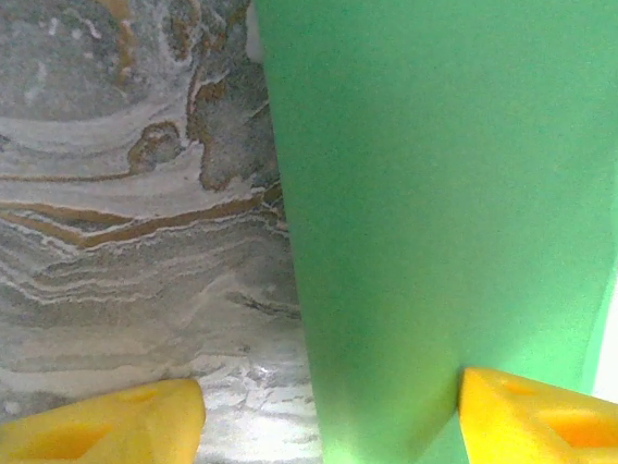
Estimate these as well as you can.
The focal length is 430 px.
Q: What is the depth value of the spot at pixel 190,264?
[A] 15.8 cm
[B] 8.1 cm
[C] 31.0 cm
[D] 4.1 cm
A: B
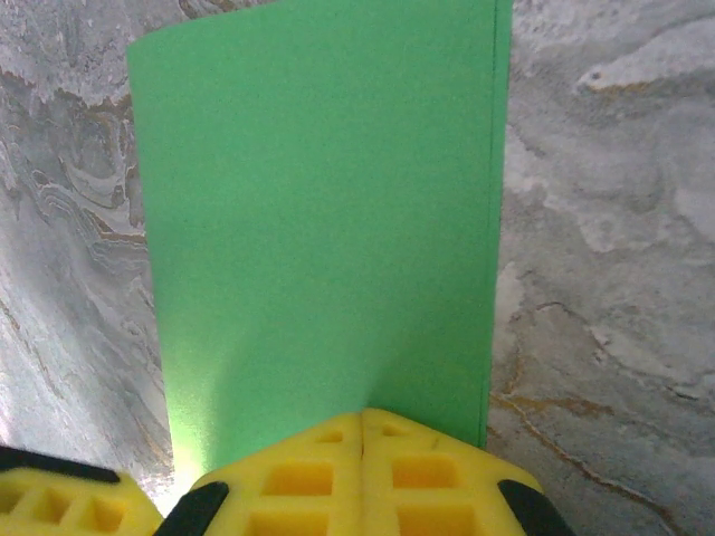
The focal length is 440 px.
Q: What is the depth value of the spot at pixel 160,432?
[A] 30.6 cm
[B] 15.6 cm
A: B
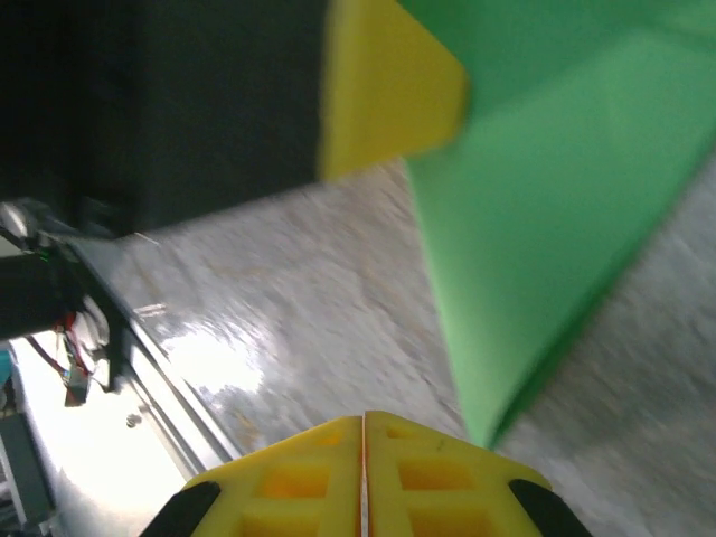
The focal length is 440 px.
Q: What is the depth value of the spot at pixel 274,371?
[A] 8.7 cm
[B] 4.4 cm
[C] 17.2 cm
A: C
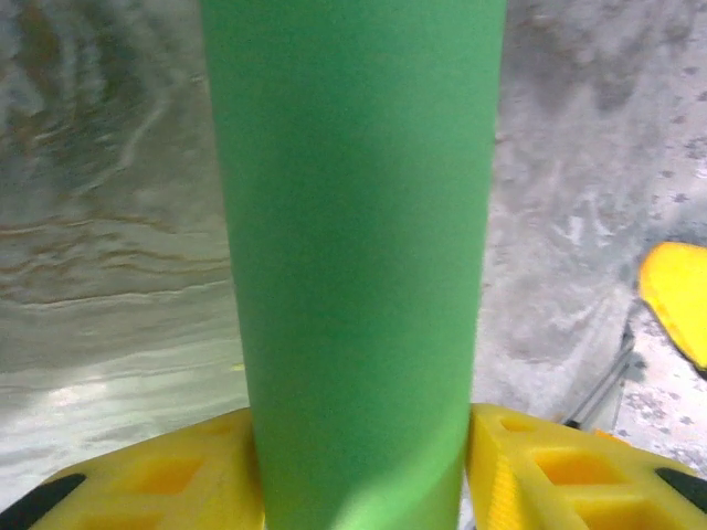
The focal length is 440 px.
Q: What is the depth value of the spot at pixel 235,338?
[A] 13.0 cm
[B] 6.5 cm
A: A
